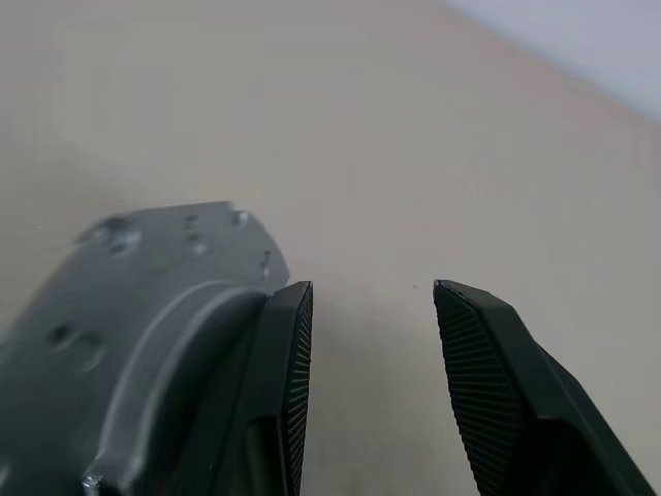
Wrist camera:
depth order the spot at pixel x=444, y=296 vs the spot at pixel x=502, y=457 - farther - the spot at pixel x=444, y=296
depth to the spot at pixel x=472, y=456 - 8cm
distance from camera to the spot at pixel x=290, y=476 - 6cm
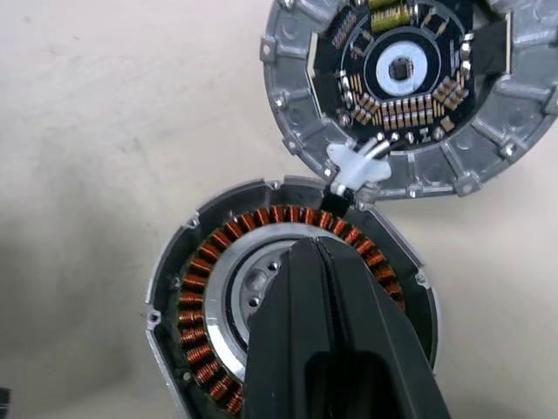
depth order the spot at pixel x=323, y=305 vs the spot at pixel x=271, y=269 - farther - the spot at pixel x=271, y=269
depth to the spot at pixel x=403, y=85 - 11cm
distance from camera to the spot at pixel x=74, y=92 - 18cm
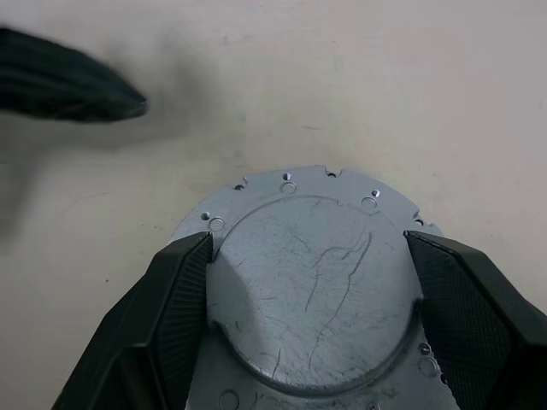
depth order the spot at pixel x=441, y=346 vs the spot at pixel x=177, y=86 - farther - the spot at pixel x=177, y=86
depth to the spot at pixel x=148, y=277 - 7cm
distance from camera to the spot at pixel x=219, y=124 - 18cm
